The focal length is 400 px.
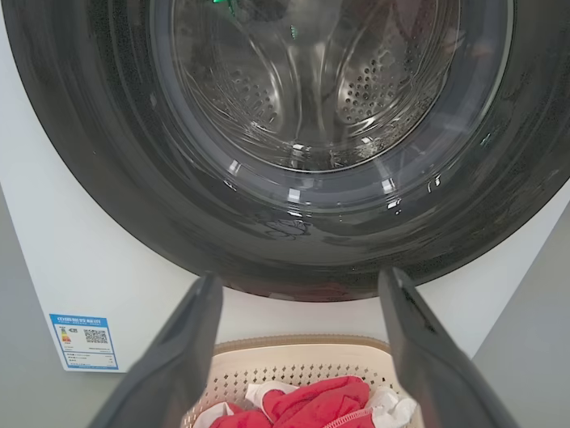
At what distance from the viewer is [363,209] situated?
39.3 cm

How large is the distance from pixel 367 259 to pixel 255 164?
5.69 inches

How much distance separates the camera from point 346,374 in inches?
19.11

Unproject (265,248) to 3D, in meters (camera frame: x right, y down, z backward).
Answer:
(-0.019, 0.034, -0.383)

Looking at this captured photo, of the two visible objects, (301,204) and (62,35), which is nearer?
(62,35)

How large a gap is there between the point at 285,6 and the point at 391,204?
20.3cm

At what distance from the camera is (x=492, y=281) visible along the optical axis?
0.463 m

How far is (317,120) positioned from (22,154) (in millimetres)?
258

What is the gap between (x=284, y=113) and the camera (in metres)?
0.374

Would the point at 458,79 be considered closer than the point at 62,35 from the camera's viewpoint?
No

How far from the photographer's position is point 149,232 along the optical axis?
0.362 metres

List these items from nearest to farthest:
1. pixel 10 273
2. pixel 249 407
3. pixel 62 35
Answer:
pixel 62 35 → pixel 249 407 → pixel 10 273

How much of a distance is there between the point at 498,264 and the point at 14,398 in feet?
1.992

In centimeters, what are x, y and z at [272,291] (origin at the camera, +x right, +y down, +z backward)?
(-1.3, 8.1, -41.1)

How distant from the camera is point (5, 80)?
31.1cm

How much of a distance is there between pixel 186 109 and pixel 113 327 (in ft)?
0.903

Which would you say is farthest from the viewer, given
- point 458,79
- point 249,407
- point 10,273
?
point 10,273

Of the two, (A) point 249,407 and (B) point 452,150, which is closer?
(B) point 452,150

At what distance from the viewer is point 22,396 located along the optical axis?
0.501 metres

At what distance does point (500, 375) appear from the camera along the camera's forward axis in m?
0.607

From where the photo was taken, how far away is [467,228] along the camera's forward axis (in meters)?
0.369

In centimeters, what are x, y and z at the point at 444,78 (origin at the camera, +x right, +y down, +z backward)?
(14.4, -12.2, -34.7)

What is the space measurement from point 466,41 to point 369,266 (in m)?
0.223
